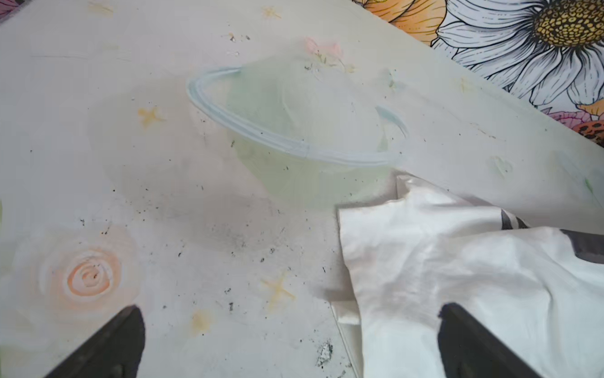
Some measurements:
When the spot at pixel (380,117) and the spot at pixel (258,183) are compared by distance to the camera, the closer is the spot at pixel (258,183).
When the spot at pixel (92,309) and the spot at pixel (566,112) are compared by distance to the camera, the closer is the spot at pixel (92,309).
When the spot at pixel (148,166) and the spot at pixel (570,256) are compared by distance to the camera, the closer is the spot at pixel (148,166).
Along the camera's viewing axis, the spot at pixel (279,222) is 285 mm out.
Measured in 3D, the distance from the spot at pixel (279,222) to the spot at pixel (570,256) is 293 mm.
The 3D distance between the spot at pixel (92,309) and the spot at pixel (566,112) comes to 742 mm.
